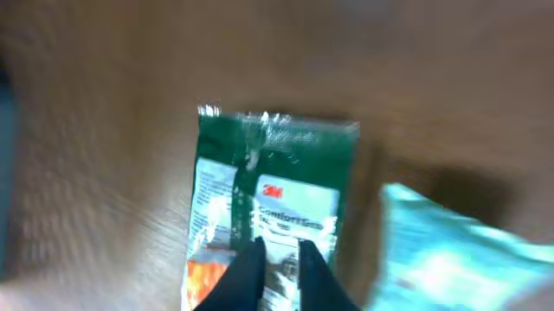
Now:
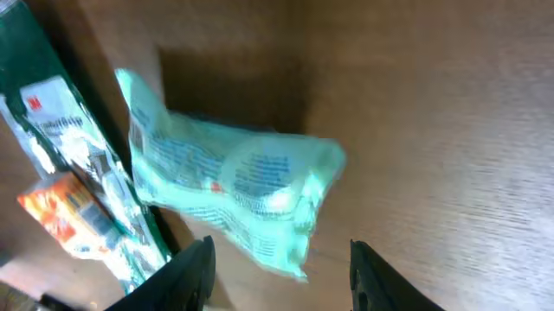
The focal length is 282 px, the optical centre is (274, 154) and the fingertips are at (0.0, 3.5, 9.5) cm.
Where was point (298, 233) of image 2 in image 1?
out of view
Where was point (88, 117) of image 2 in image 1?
[334, 231]
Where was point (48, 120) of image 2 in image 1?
[283, 212]
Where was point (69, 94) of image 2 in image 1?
[331, 206]
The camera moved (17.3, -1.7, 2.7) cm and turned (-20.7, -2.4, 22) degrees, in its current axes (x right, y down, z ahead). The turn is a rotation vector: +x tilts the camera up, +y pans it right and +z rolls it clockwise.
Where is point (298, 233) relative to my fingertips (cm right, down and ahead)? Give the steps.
Match in image 1: out of view, so can't triangulate
Estimated depth ≈ 12.3 cm
Right of the camera = (x − centre x) × depth / focal length = (298 − 274) × 12.3 / 282 = 1.0 cm
Down from the camera = (y − centre y) × depth / focal length = (233 − 154) × 12.3 / 282 = 3.4 cm
Offset = (right, down, depth) − fingertips = (1.0, 3.4, 12.3) − (0.0, 3.5, 9.5) = (1.0, -0.1, 2.8) cm
Between the fingers? no
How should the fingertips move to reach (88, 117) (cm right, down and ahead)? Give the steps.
Match in image 1: (334, 231)
Lens distortion: small
Without the rotation = (334, 231) rotated by (20.7, 2.4, -22) degrees = (350, 100)
Parallax in x = 350 − 88 = 262 px
Pixels from centre = 350 − 274 = 76 px
Depth = (focal length × move right − pixels from centre × move ahead) / parallax = (282 × 17.3 − 76 × 2.7) / 262 = (4878.6 − 205.2) / 262 = 4673.4 / 262 = 17.8 cm
Right of the camera = (x − centre x) × depth / focal length = (88 − 274) × 17.8 / 282 = -11.7 cm
Down from the camera = (y − centre y) × depth / focal length = (117 − 154) × 17.8 / 282 = -2.3 cm
Offset = (right, down, depth) − fingertips = (-11.7, -2.3, 17.8) − (0.0, 3.5, 9.5) = (-11.7, -5.8, 8.3) cm
Between the fingers? no
